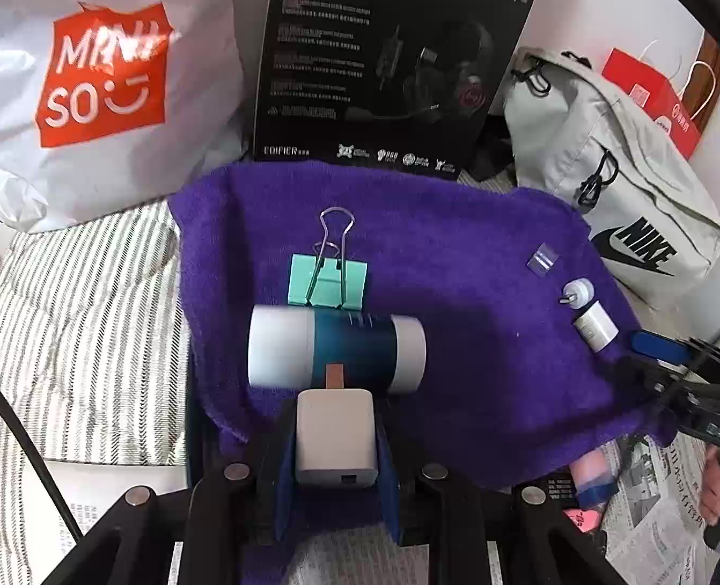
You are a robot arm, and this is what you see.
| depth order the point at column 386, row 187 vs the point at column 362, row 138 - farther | the point at column 362, row 138 |
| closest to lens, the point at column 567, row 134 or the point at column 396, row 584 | the point at column 396, row 584 |
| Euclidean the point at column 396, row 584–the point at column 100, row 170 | 28.7 centimetres |
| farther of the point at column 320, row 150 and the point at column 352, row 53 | the point at column 320, row 150 |
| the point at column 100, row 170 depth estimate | 15.4 centimetres |
